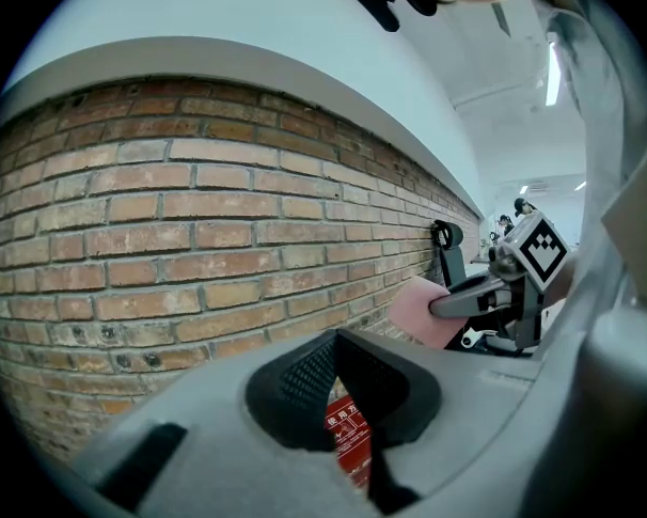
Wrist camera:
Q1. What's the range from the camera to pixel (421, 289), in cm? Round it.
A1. 21 cm

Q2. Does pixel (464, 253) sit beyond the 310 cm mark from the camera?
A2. no

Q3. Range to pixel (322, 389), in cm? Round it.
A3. 9 cm

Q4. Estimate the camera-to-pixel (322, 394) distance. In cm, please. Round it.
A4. 9 cm

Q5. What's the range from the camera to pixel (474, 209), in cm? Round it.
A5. 157 cm

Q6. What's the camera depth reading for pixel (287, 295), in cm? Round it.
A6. 37 cm

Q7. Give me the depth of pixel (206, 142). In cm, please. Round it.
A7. 25 cm

